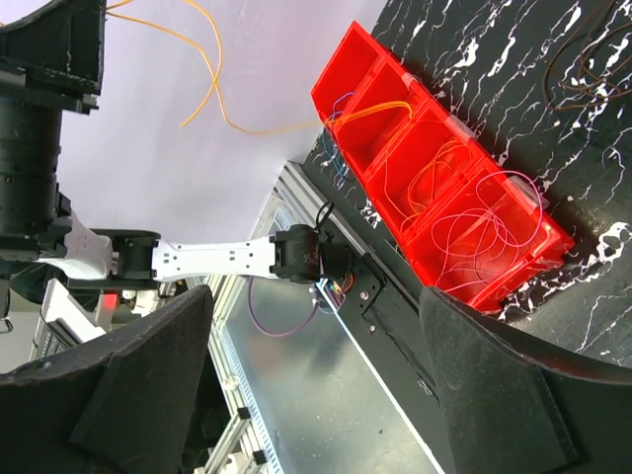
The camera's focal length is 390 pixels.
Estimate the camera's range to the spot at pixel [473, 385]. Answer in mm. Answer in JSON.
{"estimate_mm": 98}
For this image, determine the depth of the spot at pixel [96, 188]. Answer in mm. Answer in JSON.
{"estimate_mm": 734}
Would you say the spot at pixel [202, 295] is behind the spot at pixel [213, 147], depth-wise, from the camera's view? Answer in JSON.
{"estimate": false}
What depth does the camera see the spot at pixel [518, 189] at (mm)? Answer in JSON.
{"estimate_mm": 387}
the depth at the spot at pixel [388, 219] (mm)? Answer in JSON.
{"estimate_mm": 567}
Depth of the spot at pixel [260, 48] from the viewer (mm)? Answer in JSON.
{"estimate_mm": 709}
